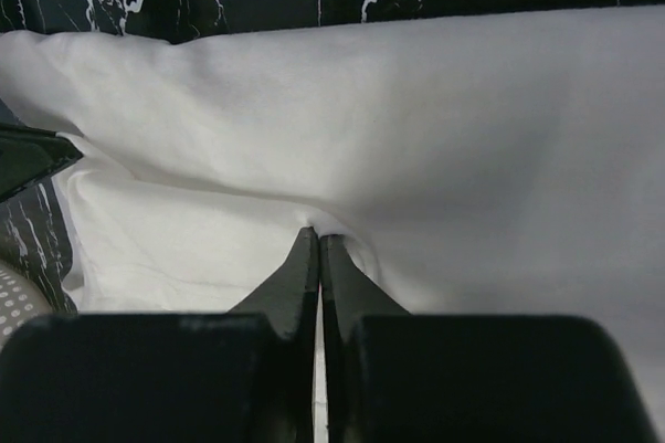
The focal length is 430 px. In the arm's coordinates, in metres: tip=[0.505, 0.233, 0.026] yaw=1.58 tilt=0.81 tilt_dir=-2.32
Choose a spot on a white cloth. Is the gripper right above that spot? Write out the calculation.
White cloth: pixel (488, 155)
Spot straight below the gripper: (327, 233)
Gap right in the picture ≈ 0.052 m
Gap up in the picture ≈ 0.039 m
Picture right, in the arm's axes = (cos(yaw), sin(yaw)) = (cos(1.58), sin(1.58)) = (-0.009, 1.000)
Picture up, in the arm's axes = (-sin(yaw), cos(yaw)) = (-1.000, -0.009)
Move = gap right * picture right + gap up * picture up = 0.052 * (-0.009, 1.000) + 0.039 * (-1.000, -0.009) = (-0.039, 0.052) m
Goal = tip + move = (0.505, 0.233) + (-0.039, 0.052) = (0.466, 0.285) m
Distance to move = sqrt((-0.039)^2 + 0.052^2) = 0.065 m
Lined up (within 0.02 m)? 0.065 >= 0.02, so no
